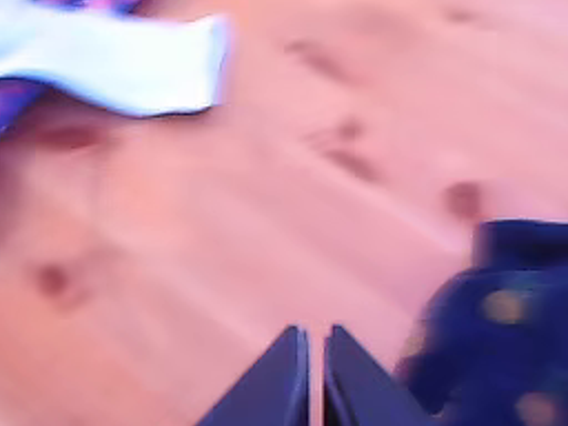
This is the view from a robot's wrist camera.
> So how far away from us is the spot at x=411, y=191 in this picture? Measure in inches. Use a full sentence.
From the viewpoint of this photo, the spot at x=411, y=191 is 18.1 inches away.
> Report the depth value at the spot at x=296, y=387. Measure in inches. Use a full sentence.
The range from the camera to the spot at x=296, y=387 is 4.4 inches.
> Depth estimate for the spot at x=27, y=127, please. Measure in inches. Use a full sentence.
The photo places the spot at x=27, y=127 at a depth of 19.0 inches.
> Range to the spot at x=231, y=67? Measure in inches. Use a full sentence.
The distance between the lens and the spot at x=231, y=67 is 20.3 inches.
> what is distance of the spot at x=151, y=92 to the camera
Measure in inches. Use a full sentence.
The distance between the lens and the spot at x=151, y=92 is 19.4 inches.
